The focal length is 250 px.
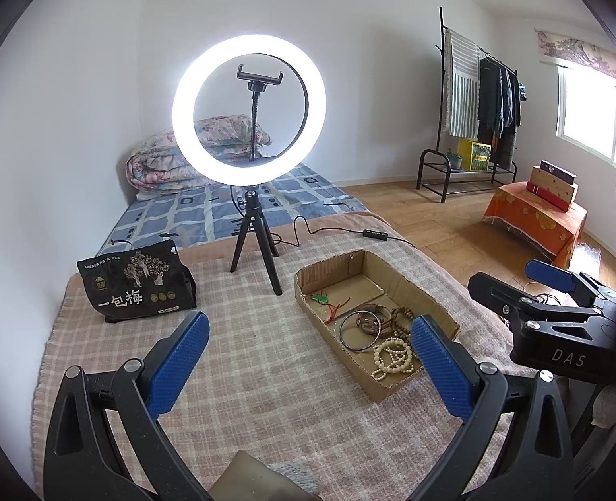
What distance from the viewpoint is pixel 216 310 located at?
439 mm

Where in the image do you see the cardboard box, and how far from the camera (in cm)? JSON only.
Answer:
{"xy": [413, 298], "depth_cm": 40.0}

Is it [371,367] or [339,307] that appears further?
[339,307]

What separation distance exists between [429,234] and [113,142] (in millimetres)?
1757

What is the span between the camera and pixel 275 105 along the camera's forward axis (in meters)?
1.449

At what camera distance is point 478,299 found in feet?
0.410

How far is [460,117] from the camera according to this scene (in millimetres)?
1505

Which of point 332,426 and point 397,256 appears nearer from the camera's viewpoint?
point 332,426

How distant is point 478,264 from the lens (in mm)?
1060

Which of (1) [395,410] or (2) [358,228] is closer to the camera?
(1) [395,410]

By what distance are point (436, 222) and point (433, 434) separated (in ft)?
4.757

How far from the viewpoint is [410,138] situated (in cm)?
192.8

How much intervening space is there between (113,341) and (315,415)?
39.7 cm

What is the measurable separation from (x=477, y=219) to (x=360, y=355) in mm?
1680

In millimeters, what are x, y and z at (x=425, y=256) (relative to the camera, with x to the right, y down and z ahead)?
(311, 17, 595)

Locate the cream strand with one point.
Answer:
(390,354)

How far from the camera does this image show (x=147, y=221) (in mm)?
819

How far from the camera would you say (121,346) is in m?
0.336

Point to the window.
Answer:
(585, 113)

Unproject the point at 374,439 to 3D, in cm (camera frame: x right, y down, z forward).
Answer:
(8.5, 24.3, 23.7)
